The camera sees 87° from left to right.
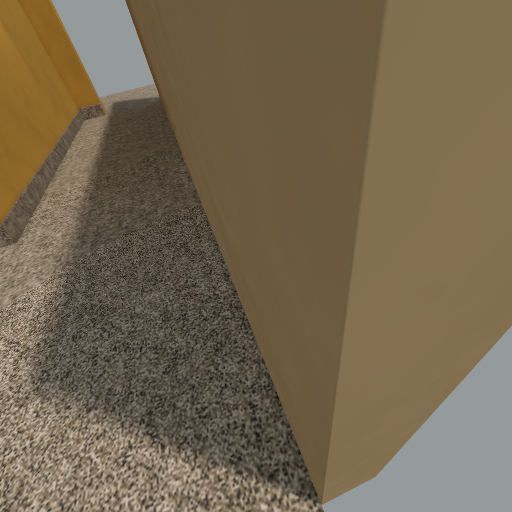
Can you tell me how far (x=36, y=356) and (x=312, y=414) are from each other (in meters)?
1.69

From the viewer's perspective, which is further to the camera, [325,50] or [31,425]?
[31,425]

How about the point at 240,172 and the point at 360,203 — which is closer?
the point at 360,203

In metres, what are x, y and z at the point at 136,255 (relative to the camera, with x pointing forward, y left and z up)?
(1.954, 0.873, 0.004)

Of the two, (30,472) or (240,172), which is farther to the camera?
(30,472)

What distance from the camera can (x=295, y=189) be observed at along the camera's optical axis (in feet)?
0.46

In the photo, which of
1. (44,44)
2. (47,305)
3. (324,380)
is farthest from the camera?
(44,44)

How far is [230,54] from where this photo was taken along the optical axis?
0.17 m

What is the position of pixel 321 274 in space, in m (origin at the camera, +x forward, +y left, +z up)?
(0.148, -0.036, -0.010)

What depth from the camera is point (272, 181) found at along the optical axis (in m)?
0.17

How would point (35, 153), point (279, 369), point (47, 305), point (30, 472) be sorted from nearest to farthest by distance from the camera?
point (279, 369) < point (30, 472) < point (47, 305) < point (35, 153)

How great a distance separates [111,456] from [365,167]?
139.2 centimetres

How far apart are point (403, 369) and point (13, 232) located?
3120 mm

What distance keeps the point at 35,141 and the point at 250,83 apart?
14.473 ft

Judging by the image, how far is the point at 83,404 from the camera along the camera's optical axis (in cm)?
121.2

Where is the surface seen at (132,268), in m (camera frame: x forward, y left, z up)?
(1.854, 0.856, -0.087)

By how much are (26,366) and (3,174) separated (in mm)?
2117

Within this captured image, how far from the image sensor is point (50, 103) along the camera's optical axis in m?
4.21

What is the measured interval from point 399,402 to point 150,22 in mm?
1021

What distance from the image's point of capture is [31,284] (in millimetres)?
1900

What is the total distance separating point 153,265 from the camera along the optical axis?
184.2 centimetres

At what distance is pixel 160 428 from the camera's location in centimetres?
109.0

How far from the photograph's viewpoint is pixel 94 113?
5576mm
